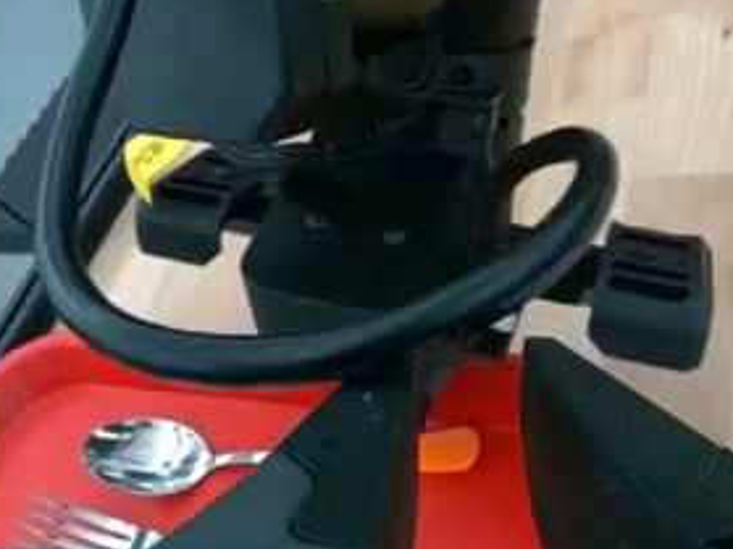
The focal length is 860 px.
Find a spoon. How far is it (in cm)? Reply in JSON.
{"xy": [153, 458], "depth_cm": 35.8}
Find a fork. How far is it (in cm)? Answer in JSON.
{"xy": [64, 531], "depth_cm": 37.2}
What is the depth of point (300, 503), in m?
0.065
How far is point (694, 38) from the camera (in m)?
0.427
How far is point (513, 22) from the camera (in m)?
0.229
